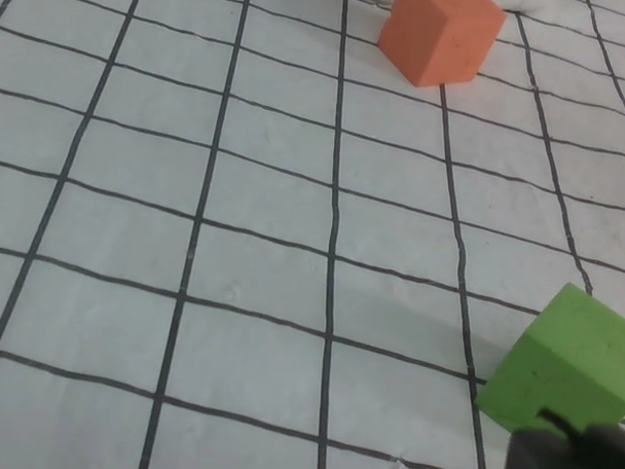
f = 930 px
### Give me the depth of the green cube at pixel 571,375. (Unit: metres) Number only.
0.272

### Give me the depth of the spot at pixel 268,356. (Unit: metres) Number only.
0.283

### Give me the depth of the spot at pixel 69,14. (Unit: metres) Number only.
0.394

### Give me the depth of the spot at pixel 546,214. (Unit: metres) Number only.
0.396

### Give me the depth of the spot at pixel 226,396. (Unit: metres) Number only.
0.265

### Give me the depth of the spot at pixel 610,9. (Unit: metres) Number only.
0.598

